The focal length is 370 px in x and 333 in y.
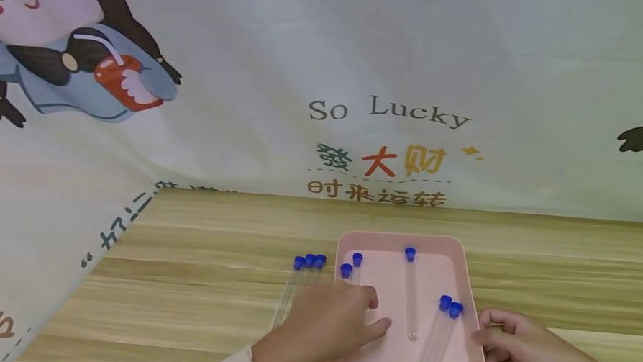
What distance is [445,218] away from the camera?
63.7 cm

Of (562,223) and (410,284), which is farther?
(562,223)

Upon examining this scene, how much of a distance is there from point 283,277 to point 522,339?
32.4 centimetres

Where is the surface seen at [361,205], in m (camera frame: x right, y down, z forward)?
(0.074, 0.051, 0.682)

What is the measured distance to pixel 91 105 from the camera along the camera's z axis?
54.1 centimetres

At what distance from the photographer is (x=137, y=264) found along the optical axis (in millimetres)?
592

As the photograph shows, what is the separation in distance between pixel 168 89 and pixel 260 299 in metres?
0.346

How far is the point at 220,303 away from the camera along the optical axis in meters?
0.516

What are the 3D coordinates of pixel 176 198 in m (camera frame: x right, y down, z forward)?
(-0.266, 0.039, 0.720)

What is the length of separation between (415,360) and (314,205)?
35.0 centimetres

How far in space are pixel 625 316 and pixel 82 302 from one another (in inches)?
28.79

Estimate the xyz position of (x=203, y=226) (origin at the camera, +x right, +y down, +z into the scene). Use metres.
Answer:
(-0.198, 0.087, 0.652)

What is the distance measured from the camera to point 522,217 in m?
0.622

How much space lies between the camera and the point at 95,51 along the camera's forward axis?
49.7 centimetres

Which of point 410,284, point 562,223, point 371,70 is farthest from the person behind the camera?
point 562,223

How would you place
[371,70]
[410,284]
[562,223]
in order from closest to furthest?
1. [371,70]
2. [410,284]
3. [562,223]

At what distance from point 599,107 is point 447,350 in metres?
0.365

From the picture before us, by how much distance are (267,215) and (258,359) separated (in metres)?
0.360

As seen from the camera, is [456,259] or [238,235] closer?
[456,259]

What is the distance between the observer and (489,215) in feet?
2.078

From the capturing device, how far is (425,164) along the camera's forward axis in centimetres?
57.3

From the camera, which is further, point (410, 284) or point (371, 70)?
point (410, 284)

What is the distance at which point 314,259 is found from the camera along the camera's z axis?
561mm
